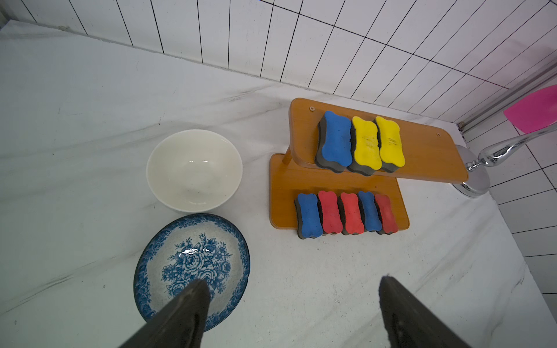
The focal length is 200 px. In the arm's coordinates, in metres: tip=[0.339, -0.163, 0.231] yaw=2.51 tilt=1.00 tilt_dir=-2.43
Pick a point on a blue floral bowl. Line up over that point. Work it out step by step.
Blue floral bowl: pixel (198, 248)
Going straight down, the gripper lands at: (243, 286)
Gap right in the image ≈ -0.059 m
Gap up in the image ≈ 0.044 m
Image right, in the arm's axes = (cos(yaw), sin(yaw)) = (cos(2.51), sin(2.51)) = (-0.807, 0.590)
Image up, in the arm's axes = (-sin(yaw), cos(yaw)) = (-0.590, -0.807)
Move = gap right · image right + gap up · image up = -0.059 · (-0.807, 0.590) + 0.044 · (-0.590, -0.807) = (0.022, -0.070) m
Goal = tip + move = (0.339, -0.163) + (0.022, -0.070) = (0.361, -0.233) m
Distance to move = √(0.022² + (-0.070)²) = 0.073 m
Lined up before moving (within 0.02 m)? 0.073 ≥ 0.02, so no
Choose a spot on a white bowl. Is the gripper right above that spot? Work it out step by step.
White bowl: pixel (194, 163)
Going straight down, the gripper lands at: (243, 286)
Gap right in the image ≈ -0.089 m
Gap up in the image ≈ 0.165 m
Image right, in the arm's axes = (cos(yaw), sin(yaw)) = (cos(2.51), sin(2.51)) = (-0.807, 0.590)
Image up, in the arm's axes = (-sin(yaw), cos(yaw)) = (-0.590, -0.807)
Move = gap right · image right + gap up · image up = -0.089 · (-0.807, 0.590) + 0.165 · (-0.590, -0.807) = (-0.026, -0.186) m
Goal = tip + move = (0.339, -0.163) + (-0.026, -0.186) = (0.313, -0.349) m
Distance to move = √((-0.026)² + (-0.186)²) = 0.188 m
Lined up (within 0.02 m)? 0.188 ≥ 0.02, so no
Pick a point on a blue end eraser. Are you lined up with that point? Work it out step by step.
Blue end eraser: pixel (370, 216)
Going straight down, the gripper lands at: (243, 286)
Gap right in the image ≈ 0.217 m
Gap up in the image ≈ 0.103 m
Image right, in the arm's axes = (cos(yaw), sin(yaw)) = (cos(2.51), sin(2.51)) = (-0.807, 0.590)
Image up, in the arm's axes = (-sin(yaw), cos(yaw)) = (-0.590, -0.807)
Move = gap right · image right + gap up · image up = 0.217 · (-0.807, 0.590) + 0.103 · (-0.590, -0.807) = (-0.236, 0.045) m
Goal = tip + move = (0.339, -0.163) + (-0.236, 0.045) = (0.103, -0.118) m
Distance to move = √((-0.236)² + 0.045²) = 0.240 m
Lined up (within 0.02 m)? 0.240 ≥ 0.02, so no
